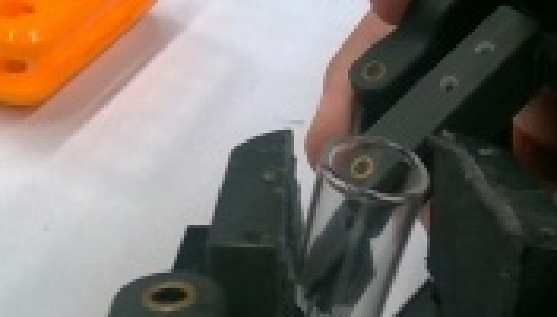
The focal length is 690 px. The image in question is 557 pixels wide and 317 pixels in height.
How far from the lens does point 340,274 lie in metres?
0.094

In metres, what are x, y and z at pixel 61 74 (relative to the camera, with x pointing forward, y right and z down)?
(0.316, -0.098, -0.038)

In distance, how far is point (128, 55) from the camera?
363mm

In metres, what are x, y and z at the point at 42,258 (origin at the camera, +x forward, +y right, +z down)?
(0.259, -0.089, 0.038)

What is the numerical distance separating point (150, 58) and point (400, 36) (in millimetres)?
238

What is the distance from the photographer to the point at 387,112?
14.3 centimetres

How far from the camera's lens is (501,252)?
0.250 ft

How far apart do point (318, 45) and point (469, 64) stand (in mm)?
263

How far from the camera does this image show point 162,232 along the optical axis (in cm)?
27.8

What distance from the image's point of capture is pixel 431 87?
13.6 centimetres

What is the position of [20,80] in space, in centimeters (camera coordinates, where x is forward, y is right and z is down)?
(30.2, -11.2, -3.4)

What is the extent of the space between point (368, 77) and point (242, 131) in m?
0.191

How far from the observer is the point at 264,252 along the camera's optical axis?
7.5 centimetres

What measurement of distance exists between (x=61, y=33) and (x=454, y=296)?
0.811 feet

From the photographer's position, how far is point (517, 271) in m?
0.073

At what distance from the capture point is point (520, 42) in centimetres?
13.8
